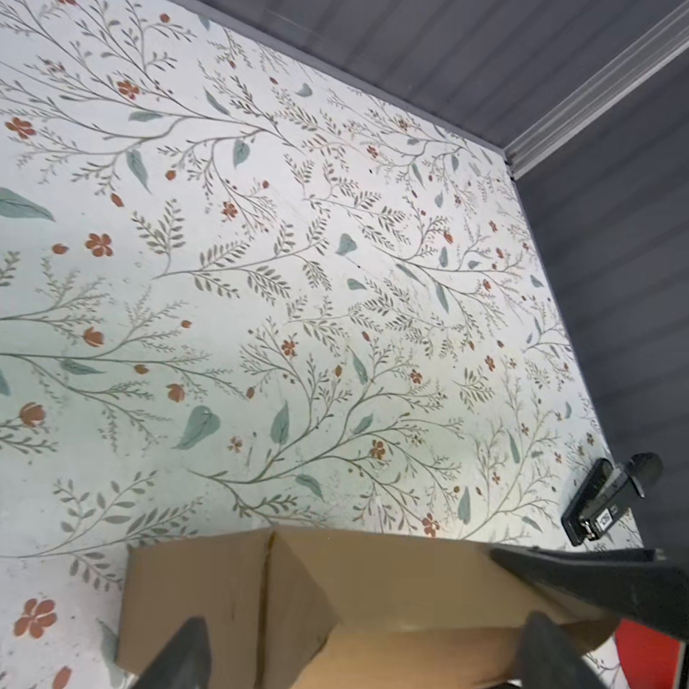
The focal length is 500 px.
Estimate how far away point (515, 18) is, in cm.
59.6
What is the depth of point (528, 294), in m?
0.670
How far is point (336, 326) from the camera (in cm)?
42.0
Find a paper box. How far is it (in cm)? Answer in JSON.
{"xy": [351, 622], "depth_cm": 12.5}
